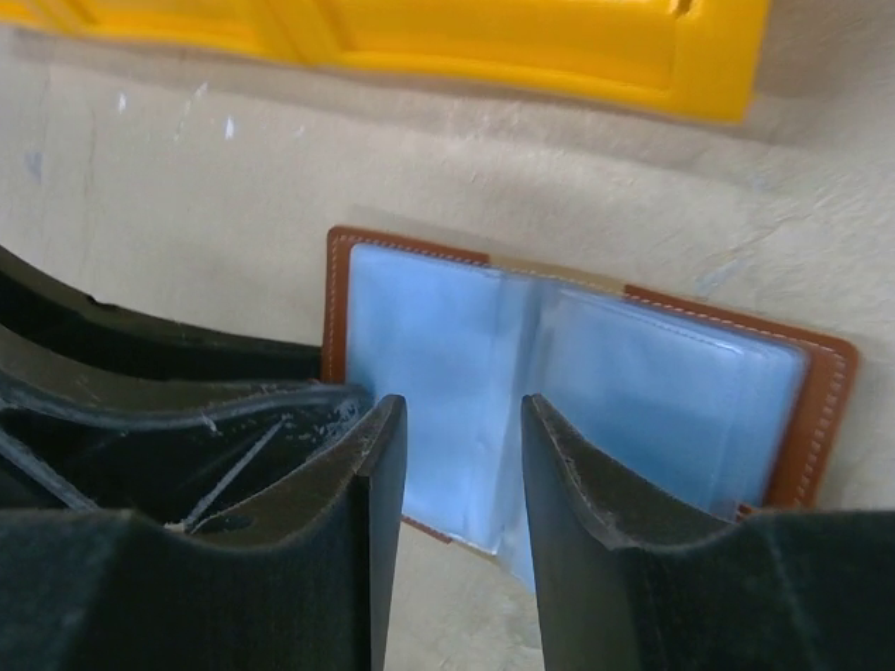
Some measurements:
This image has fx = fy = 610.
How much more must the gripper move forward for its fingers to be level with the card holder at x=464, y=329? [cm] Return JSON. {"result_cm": 4.0}
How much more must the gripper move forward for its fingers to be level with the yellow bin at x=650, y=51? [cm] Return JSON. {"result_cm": 4.1}
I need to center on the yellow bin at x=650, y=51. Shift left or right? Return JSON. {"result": "right"}
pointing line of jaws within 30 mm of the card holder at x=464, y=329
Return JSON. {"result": true}
